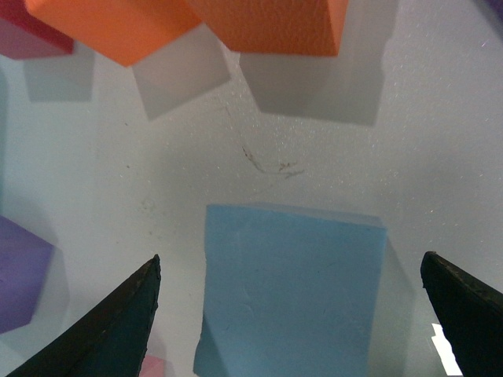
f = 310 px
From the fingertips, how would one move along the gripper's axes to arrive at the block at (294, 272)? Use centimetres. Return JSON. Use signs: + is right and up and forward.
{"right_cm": 0.5, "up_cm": 0.0, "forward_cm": -0.5}

